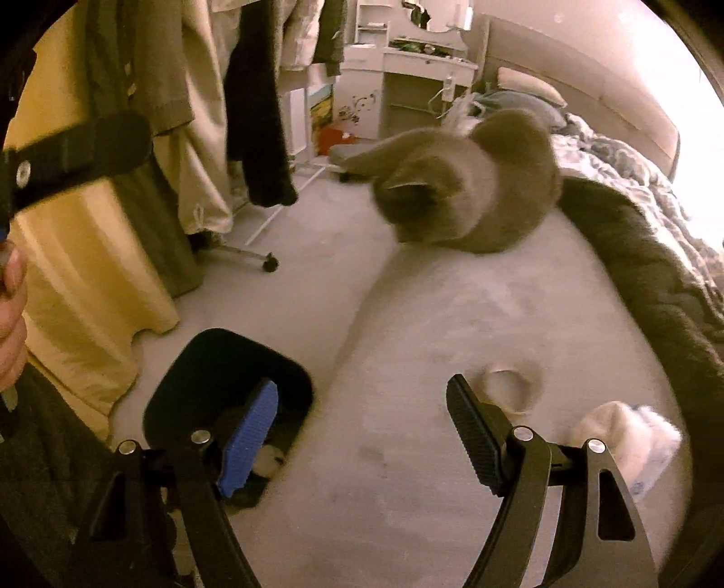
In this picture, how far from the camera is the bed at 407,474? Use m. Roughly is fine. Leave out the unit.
0.15
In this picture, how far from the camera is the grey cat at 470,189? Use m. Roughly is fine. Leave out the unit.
0.19
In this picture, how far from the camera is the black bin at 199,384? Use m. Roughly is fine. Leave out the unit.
0.33
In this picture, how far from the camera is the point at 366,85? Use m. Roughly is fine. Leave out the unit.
1.19
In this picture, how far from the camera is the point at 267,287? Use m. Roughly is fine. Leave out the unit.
0.80
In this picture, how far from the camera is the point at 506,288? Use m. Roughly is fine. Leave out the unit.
0.25
